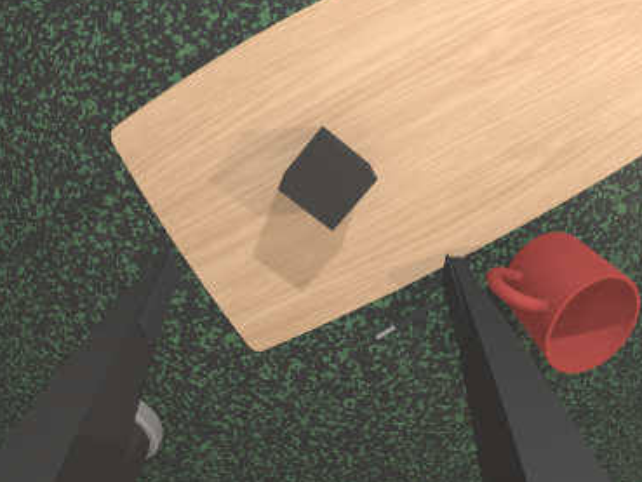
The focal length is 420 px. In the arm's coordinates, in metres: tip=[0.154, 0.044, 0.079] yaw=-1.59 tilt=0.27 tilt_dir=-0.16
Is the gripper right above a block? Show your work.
Block: pixel (327, 178)
Going straight down, the gripper lands at: (314, 184)
Gap right in the picture ≈ 0.008 m
Gap up in the picture ≈ 0.004 m
Picture right, in the arm's axes = (cos(yaw), sin(yaw)) = (cos(-1.59), sin(-1.59)) = (-0.019, -1.000)
Picture up, in the arm's axes = (-sin(yaw), cos(yaw)) = (1.000, -0.019)
Move = gap right × picture right + gap up × picture up = 0.008 × (-0.019, -1.000) + 0.004 × (1.000, -0.019) = (0.004, -0.008) m
Goal = tip + move = (0.154, 0.044) + (0.004, -0.008) = (0.158, 0.036) m
Distance to move = √(0.004² + (-0.008)²) = 0.009 m
Lined up (within 0.02 m)? 0.009 < 0.02, so yes
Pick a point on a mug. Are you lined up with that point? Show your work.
Mug: pixel (555, 282)
Going straight down, the gripper lands at: (314, 184)
Gap right in the picture ≈ 0.160 m
Gap up in the picture ≈ -0.063 m
Picture right, in the arm's axes = (cos(yaw), sin(yaw)) = (cos(-1.59), sin(-1.59)) = (-0.019, -1.000)
Picture up, in the arm's axes = (-sin(yaw), cos(yaw)) = (1.000, -0.019)
Move = gap right × picture right + gap up × picture up = 0.160 × (-0.019, -1.000) + (-0.063) × (1.000, -0.019) = (-0.066, -0.159) m
Goal = tip + move = (0.154, 0.044) + (-0.066, -0.159) = (0.088, -0.115) m
Distance to move = √((-0.066)² + (-0.159)²) = 0.172 m
Lined up (within 0.02 m)? 0.172 ≥ 0.02, so no
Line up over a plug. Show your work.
Plug: pixel (409, 317)
Going straight down, the gripper lands at: (314, 184)
Gap right in the picture ≈ 0.071 m
Gap up in the picture ≈ -0.117 m
Picture right, in the arm's axes = (cos(yaw), sin(yaw)) = (cos(-1.59), sin(-1.59)) = (-0.019, -1.000)
Picture up, in the arm's axes = (-sin(yaw), cos(yaw)) = (1.000, -0.019)
Move = gap right × picture right + gap up × picture up = 0.071 × (-0.019, -1.000) + (-0.117) × (1.000, -0.019) = (-0.118, -0.069) m
Goal = tip + move = (0.154, 0.044) + (-0.118, -0.069) = (0.036, -0.025) m
Distance to move = √((-0.118)² + (-0.069)²) = 0.137 m
Already lined up (within 0.02 m)? 0.137 ≥ 0.02, so no
